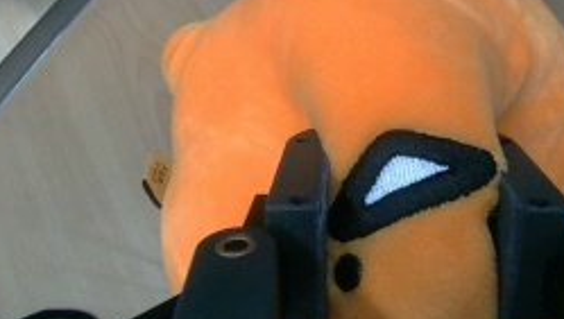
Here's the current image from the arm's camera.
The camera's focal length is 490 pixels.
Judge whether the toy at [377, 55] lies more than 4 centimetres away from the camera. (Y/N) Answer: Y.
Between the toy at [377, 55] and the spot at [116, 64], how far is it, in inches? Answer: ~9.3 inches.
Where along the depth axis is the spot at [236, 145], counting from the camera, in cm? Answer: ~11.4 centimetres.
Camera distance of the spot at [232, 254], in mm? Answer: ~72 millimetres.
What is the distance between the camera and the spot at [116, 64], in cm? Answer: ~29.2 centimetres.
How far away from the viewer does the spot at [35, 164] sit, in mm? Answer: ~276 millimetres.
